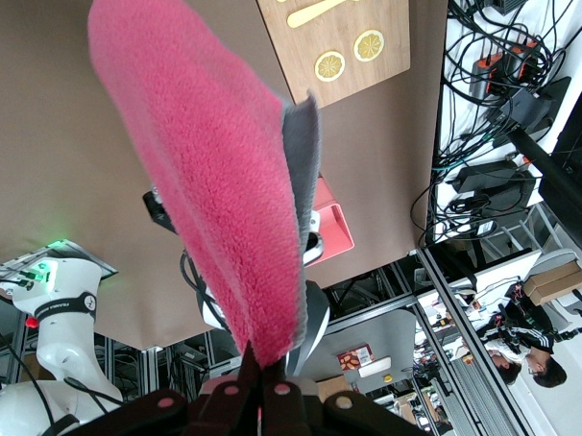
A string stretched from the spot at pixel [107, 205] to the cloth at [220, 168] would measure 79.0 cm.
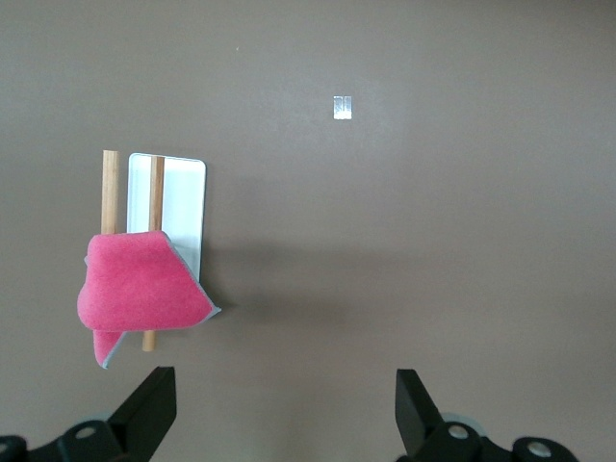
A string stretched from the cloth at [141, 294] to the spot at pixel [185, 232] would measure 13.2 cm.
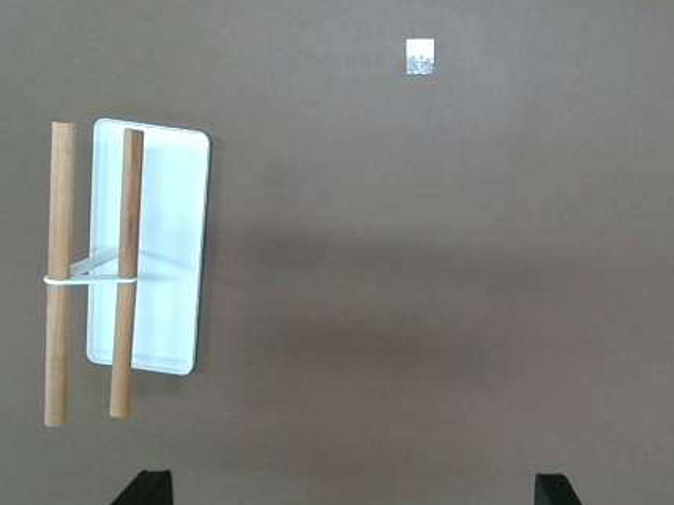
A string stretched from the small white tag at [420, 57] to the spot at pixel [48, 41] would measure 33.9 cm.
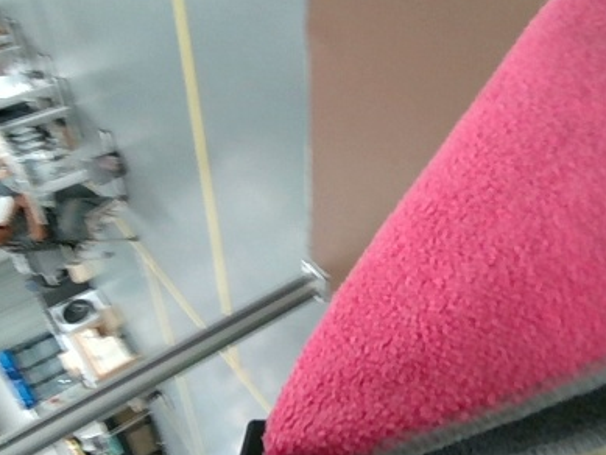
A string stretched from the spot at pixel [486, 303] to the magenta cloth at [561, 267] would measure 2.2 cm.
